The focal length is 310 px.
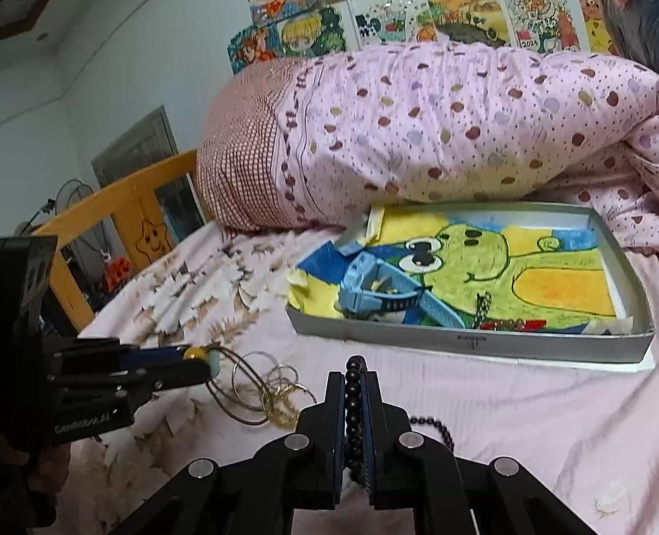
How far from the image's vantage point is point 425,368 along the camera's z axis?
0.228 meters

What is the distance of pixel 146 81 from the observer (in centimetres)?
120.8

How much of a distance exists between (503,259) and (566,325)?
0.422 ft

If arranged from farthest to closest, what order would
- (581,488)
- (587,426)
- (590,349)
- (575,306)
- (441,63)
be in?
(441,63)
(575,306)
(590,349)
(587,426)
(581,488)

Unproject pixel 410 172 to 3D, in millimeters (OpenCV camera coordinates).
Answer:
(104, -127, 381)

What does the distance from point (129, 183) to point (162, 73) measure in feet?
3.696

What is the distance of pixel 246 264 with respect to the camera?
19.86 inches

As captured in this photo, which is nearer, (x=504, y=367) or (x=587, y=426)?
(x=587, y=426)

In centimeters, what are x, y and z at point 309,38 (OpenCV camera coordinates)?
(-9.0, -87.6, 93.5)

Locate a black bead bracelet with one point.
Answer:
(355, 405)

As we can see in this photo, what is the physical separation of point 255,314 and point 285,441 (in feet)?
0.997

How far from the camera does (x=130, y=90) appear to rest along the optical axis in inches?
49.59

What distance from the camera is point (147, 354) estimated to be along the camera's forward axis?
0.180 metres

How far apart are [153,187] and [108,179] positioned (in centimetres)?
159.2

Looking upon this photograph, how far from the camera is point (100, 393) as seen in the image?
0.385 ft

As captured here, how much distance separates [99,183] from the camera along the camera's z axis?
1692 mm

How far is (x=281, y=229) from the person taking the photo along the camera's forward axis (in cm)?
60.5

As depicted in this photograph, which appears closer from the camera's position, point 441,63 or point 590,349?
point 590,349
